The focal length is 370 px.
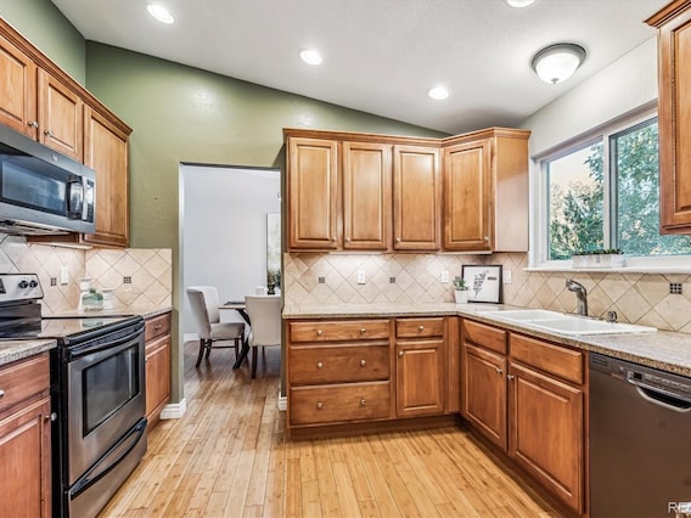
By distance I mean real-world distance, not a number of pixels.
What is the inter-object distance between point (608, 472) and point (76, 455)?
2301 millimetres

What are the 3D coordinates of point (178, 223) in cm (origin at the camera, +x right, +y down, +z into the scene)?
(-140, -30, 313)

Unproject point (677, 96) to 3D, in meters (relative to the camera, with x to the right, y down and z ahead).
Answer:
(1.38, -0.67, 1.48)

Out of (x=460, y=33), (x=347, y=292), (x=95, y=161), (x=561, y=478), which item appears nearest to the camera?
(x=561, y=478)

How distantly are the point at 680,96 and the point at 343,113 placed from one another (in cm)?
242

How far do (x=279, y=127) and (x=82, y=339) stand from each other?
2238 millimetres

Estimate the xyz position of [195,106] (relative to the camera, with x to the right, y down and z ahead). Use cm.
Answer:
(-126, -129, 315)

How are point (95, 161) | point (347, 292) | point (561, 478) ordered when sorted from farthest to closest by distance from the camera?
1. point (347, 292)
2. point (95, 161)
3. point (561, 478)

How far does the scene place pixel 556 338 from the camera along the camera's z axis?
175 cm

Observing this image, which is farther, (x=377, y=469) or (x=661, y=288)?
(x=377, y=469)

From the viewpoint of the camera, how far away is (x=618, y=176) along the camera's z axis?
230 centimetres

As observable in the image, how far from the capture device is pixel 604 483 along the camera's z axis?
149cm

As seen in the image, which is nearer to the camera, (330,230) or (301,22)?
(301,22)

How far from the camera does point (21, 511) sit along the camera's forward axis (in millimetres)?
1428

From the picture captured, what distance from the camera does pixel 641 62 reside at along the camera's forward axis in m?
1.99

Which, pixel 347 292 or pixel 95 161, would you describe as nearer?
pixel 95 161

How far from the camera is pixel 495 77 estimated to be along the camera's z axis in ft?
8.21

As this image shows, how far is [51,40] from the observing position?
262cm

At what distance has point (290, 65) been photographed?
2.80m

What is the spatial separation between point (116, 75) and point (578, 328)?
3.87 meters

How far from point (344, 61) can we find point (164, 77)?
159 cm

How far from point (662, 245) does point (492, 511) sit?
1.71 metres

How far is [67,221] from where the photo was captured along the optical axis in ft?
7.00
